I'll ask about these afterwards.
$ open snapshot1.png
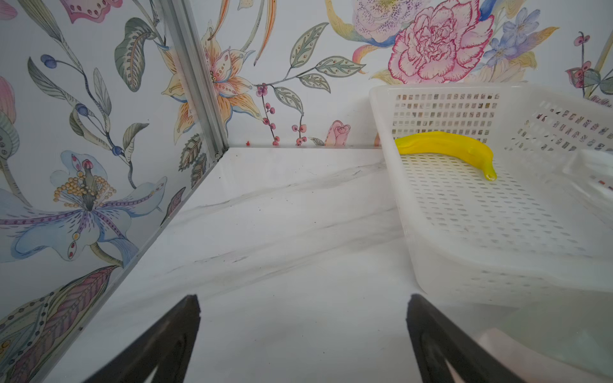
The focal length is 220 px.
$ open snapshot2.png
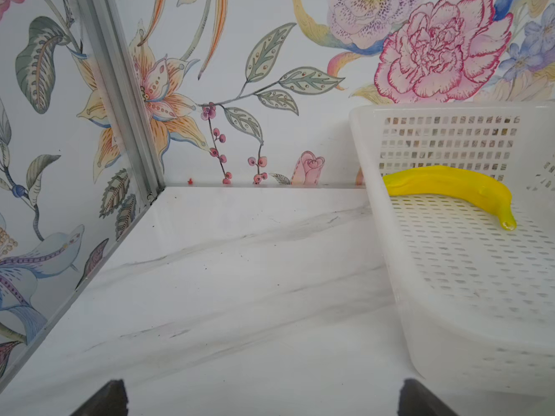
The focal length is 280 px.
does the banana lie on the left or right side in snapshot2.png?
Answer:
Right
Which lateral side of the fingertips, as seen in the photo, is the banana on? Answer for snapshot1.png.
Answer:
Right
